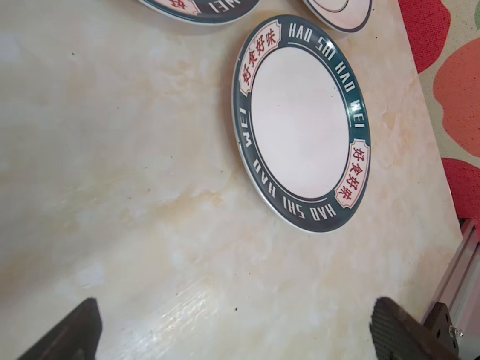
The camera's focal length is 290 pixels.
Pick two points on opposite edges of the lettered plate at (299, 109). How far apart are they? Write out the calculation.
Actual span ≈ 17.8 cm
Opposite edges: (277, 16), (325, 231)
Apparent span = sqrt((325 - 277)^2 + (231 - 16)^2) = 220 px
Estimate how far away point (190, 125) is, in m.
0.200
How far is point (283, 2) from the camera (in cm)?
28.4
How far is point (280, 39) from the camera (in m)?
0.257
